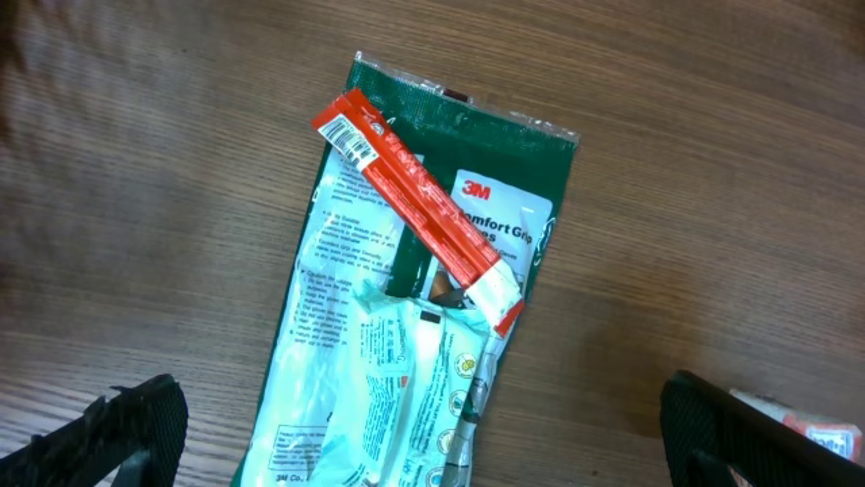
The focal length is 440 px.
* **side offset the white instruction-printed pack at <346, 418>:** Left 1.7 inches.
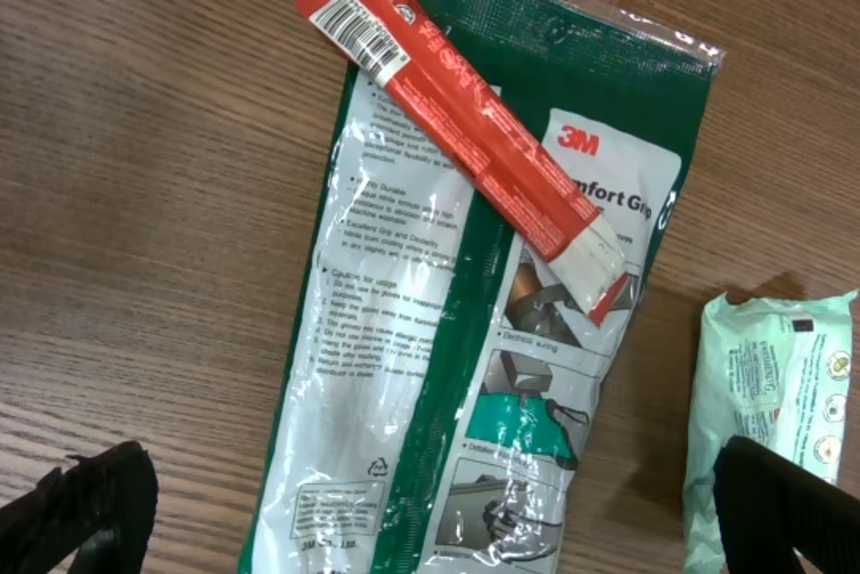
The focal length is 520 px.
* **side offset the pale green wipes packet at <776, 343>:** Right 5.2 inches.
